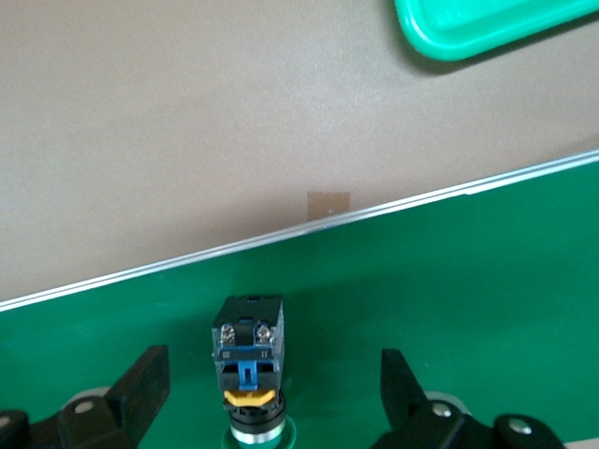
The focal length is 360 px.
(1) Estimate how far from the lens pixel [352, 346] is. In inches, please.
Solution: Approximately 7.6 inches.
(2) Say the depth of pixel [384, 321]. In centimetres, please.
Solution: Roughly 18.8 centimetres.
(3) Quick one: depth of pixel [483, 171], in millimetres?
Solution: Its depth is about 238 millimetres.
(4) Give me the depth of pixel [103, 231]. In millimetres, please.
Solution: 265 millimetres or so.
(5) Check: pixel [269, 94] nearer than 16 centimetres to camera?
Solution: No
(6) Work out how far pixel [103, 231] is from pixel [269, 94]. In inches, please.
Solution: Around 6.2 inches.
